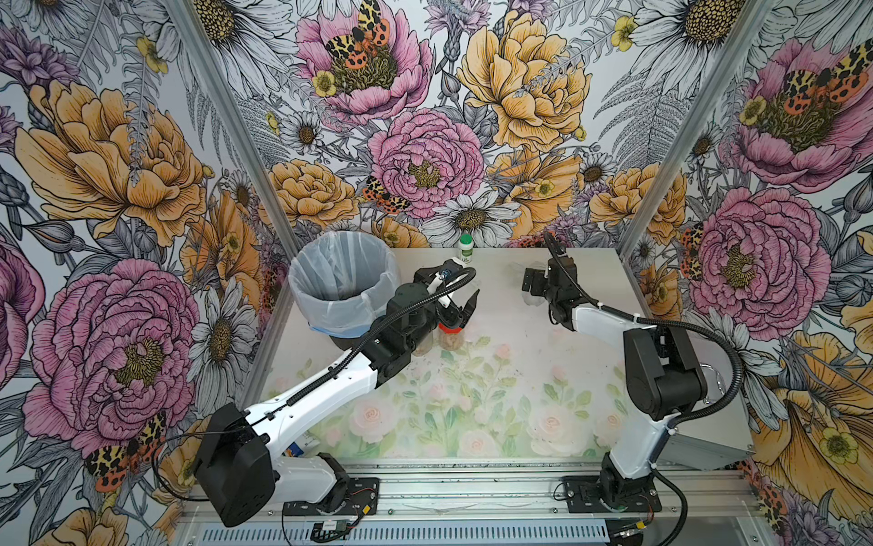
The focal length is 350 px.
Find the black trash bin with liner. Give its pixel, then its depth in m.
(342, 282), 0.982 m
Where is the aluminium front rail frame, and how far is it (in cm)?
(419, 507), 74.5 cm
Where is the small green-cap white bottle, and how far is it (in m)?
(466, 241), 1.149 m
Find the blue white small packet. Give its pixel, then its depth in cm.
(293, 450), 78.7 cm
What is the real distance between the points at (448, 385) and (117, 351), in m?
0.675
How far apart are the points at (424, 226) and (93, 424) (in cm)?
91.2
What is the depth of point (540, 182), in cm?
106.5
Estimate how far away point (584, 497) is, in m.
0.745
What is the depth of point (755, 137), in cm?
75.2
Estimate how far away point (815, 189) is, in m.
0.630
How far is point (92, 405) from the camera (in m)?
0.553
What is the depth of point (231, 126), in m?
0.889
